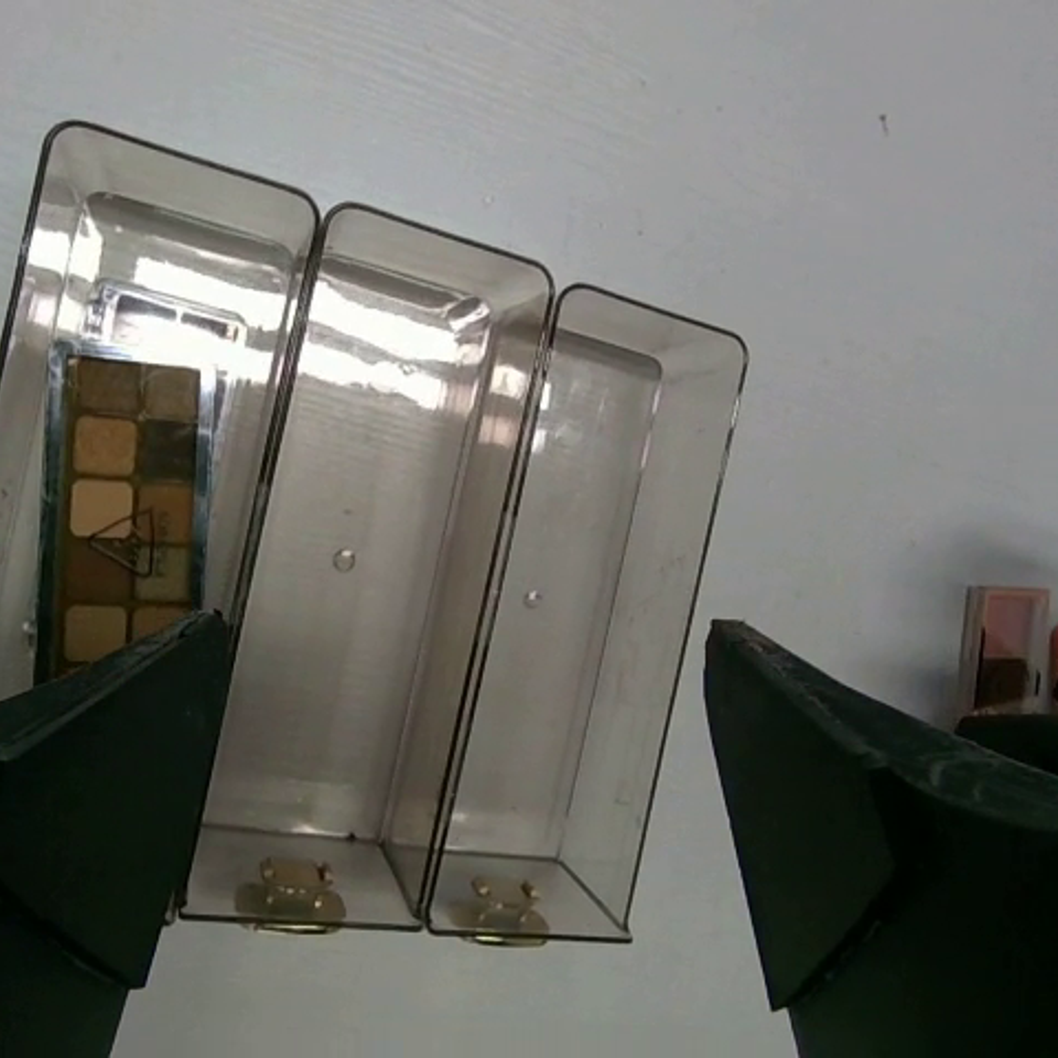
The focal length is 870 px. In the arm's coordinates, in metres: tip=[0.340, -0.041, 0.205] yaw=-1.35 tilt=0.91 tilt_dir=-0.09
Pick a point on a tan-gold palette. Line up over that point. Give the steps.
Tan-gold palette: pixel (128, 419)
Where the gripper would land: (299, 565)
Gap right in the picture: about -0.059 m
Gap up in the picture: about 0.050 m
Picture right, in the arm's axes = (cos(yaw), sin(yaw)) = (cos(-1.35), sin(-1.35)) = (0.219, -0.976)
Picture up, in the arm's axes = (-sin(yaw), cos(yaw)) = (0.976, 0.219)
Move = gap right * picture right + gap up * picture up = -0.059 * (0.219, -0.976) + 0.050 * (0.976, 0.219) = (0.036, 0.069) m
Target = tip + move = (0.340, -0.041) + (0.036, 0.069) = (0.376, 0.028) m
Length of the move = sqrt(0.036^2 + 0.069^2) = 0.078 m
Already lined up (within 0.02 m)? 0.078 >= 0.02, so no
